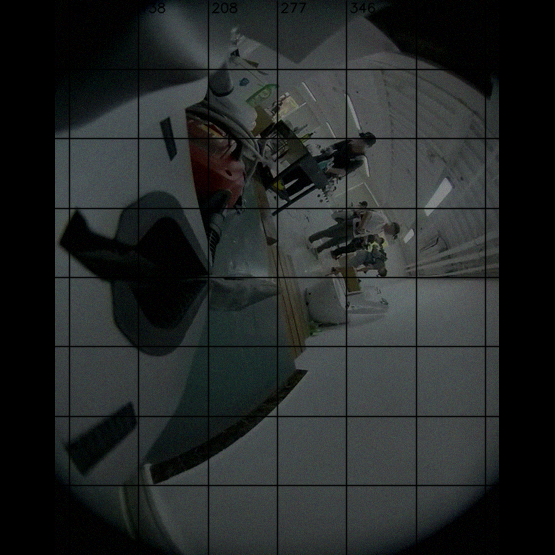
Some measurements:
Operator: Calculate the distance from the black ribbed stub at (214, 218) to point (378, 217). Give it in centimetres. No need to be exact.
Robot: 261 cm
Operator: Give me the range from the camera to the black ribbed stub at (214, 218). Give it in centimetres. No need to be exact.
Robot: 17 cm
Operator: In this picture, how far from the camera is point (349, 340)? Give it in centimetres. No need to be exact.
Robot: 103 cm
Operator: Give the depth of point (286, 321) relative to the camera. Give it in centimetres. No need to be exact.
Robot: 100 cm
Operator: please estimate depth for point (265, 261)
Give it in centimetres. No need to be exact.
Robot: 86 cm
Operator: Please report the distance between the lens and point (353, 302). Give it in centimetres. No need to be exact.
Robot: 187 cm
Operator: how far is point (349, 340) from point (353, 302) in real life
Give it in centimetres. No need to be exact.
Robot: 103 cm
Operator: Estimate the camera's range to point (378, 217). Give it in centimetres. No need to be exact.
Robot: 177 cm
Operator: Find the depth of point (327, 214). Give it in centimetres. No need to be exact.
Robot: 347 cm
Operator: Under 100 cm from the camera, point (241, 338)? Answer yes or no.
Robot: Yes
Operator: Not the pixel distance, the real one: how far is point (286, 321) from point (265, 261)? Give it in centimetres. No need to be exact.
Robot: 50 cm
